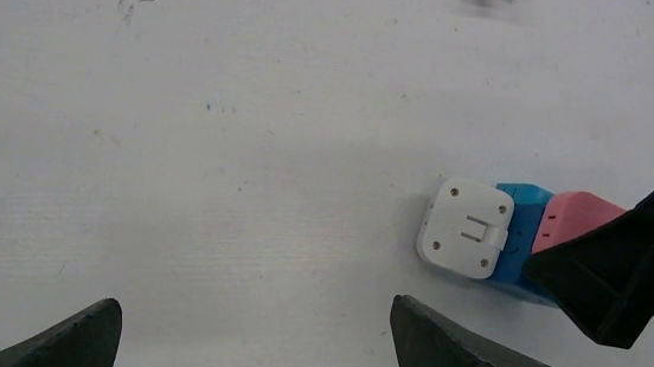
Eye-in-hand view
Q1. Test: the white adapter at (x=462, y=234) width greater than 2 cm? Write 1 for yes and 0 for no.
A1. 1

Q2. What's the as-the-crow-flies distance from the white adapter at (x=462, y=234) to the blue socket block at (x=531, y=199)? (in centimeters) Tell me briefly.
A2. Straight line: 5.2 cm.

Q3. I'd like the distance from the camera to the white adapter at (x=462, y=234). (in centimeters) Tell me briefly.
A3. The depth is 32.3 cm.

